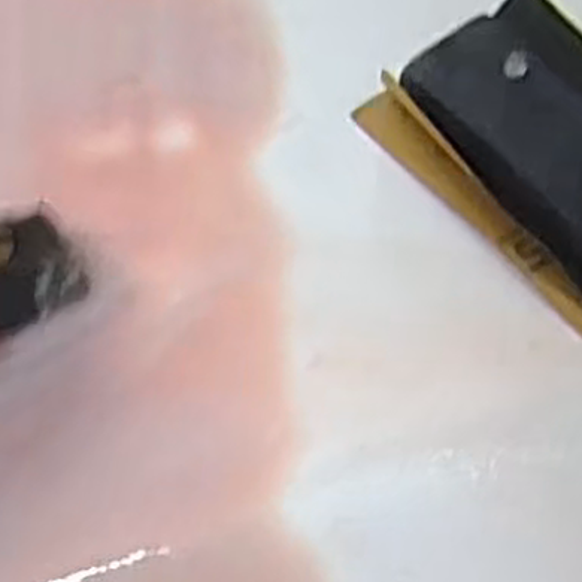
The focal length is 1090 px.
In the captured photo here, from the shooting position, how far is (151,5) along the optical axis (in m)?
0.500

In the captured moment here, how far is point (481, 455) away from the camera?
0.418 m

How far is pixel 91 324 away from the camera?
0.412m

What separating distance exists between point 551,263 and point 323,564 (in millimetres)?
164

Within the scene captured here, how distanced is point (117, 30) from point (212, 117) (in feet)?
0.194

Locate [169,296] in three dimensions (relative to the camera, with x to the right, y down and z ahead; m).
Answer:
(-0.047, 0.003, 0.427)

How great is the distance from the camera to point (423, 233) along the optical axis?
460mm

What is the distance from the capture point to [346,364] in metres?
0.427

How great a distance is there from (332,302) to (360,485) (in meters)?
0.077

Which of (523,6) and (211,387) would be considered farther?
(523,6)

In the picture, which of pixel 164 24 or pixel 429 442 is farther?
pixel 164 24

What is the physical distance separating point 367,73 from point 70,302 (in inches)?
6.80

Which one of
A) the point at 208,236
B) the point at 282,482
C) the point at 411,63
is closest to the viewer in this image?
the point at 282,482

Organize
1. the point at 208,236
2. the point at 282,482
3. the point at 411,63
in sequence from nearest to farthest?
1. the point at 282,482
2. the point at 208,236
3. the point at 411,63

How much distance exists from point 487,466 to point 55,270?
0.179 m

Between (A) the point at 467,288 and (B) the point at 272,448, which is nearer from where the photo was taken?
(B) the point at 272,448

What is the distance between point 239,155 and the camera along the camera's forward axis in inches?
18.31

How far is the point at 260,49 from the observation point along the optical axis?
0.494m

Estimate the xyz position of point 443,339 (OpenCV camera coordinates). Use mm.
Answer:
(62, 20, 441)

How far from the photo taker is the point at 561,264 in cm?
46.0

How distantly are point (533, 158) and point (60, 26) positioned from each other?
0.687ft

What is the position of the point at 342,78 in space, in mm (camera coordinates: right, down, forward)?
(23, -91, 491)

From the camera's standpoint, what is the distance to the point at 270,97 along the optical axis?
48.2 cm
